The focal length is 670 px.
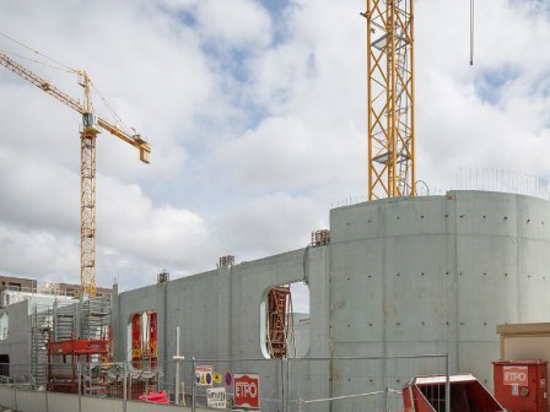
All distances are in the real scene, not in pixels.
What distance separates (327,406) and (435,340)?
5302 millimetres

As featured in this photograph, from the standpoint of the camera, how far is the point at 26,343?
55014mm

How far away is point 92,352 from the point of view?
31.5m

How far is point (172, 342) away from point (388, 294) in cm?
1679

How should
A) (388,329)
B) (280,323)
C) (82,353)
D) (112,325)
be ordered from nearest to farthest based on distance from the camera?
1. (388,329)
2. (82,353)
3. (280,323)
4. (112,325)

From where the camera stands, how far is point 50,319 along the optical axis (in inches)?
2115

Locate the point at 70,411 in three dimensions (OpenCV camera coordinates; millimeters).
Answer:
(-6681, 6741, 22400)

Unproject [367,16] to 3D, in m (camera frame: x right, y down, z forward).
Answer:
(5.10, -10.41, 36.90)

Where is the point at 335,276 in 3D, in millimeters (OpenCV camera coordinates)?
(2358, 2736, 25973)

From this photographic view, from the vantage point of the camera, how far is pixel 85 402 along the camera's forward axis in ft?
69.9

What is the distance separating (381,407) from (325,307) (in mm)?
4388

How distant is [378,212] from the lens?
2500cm

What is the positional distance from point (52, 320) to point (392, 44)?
112 feet

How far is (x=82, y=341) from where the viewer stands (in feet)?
104

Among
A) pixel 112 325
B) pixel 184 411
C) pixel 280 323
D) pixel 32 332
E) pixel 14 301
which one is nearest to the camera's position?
pixel 184 411

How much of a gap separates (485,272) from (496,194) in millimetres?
2891

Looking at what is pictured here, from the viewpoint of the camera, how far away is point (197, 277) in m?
35.4

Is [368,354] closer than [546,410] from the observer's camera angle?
No

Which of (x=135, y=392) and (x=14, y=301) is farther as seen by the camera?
(x=14, y=301)

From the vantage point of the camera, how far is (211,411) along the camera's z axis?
15.3 m

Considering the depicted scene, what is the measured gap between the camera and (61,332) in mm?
52327

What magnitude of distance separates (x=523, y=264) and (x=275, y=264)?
10.6 meters

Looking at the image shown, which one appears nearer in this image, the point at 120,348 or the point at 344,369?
the point at 344,369
